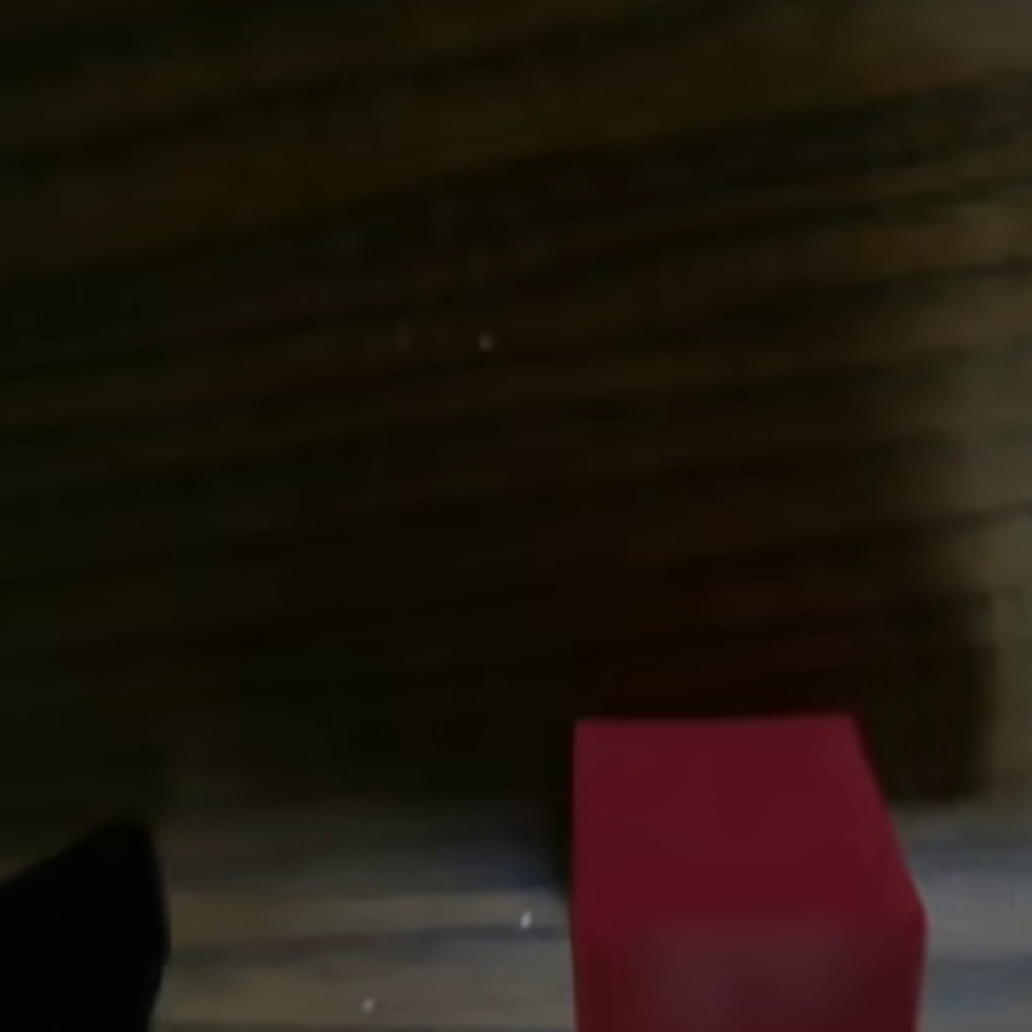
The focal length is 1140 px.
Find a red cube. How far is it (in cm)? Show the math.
Location: (746, 907)
Edges: (575, 911), (921, 911)
Size in the image = 921 - 575 = 346 px
Actual size ≈ 2.5 cm
Distance = focal length · actual size / size in the image = 1140 · 2.5 / 346 = 8.2 cm
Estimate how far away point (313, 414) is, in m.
0.10
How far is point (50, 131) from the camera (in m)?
0.09
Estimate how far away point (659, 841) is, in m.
0.09
